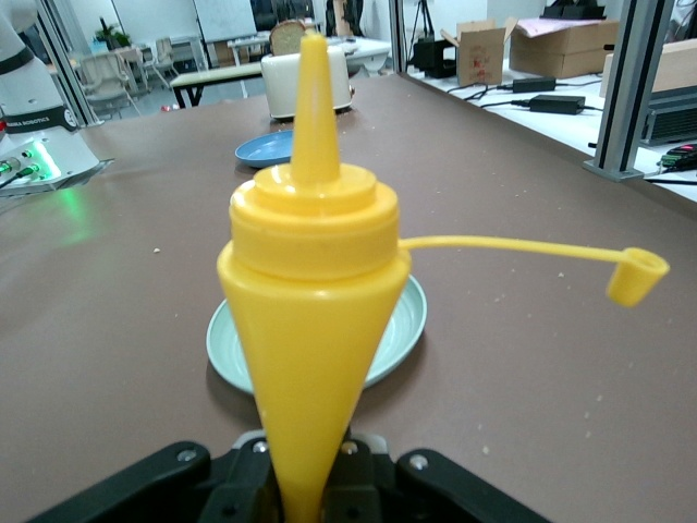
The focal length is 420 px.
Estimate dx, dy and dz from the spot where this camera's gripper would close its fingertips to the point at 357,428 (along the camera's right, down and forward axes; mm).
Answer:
(16, 60, 141)

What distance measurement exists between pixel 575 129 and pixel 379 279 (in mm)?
887

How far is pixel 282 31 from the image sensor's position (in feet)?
3.643

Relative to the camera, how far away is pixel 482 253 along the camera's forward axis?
480 mm

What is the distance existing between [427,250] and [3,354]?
46.9 centimetres

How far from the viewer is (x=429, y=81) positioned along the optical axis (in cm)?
143.8

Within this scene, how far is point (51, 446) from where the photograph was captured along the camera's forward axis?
0.325 meters

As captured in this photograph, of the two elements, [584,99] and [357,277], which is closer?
[357,277]

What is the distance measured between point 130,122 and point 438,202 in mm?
1312

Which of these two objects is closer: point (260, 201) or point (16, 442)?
point (260, 201)

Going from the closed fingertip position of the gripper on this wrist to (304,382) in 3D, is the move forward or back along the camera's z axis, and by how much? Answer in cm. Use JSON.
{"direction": "back", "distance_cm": 6.3}

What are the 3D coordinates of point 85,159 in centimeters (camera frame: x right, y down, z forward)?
(-61.2, -23.9, 96.2)

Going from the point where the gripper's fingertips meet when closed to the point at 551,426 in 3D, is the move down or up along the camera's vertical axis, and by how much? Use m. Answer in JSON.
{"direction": "down", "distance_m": 0.052}

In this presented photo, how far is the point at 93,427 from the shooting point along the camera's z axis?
33.5 centimetres

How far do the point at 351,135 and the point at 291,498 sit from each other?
3.016ft

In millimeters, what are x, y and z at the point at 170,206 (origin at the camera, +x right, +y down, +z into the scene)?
(-314, -99, 730)

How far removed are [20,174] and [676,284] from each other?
112.2 centimetres

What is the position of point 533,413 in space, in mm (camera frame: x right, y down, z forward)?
(129, 106, 296)

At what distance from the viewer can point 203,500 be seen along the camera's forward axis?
10.5 cm

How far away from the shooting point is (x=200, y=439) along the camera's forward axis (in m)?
0.313

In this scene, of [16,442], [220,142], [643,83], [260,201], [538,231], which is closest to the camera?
[260,201]

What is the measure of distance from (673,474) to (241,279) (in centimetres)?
29.4

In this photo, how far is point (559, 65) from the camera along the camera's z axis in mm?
1216

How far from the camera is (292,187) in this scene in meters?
0.092

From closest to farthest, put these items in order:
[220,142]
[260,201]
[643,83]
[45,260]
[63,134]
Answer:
[260,201] → [643,83] → [45,260] → [63,134] → [220,142]

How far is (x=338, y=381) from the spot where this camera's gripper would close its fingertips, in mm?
68

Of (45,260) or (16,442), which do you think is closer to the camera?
(16,442)
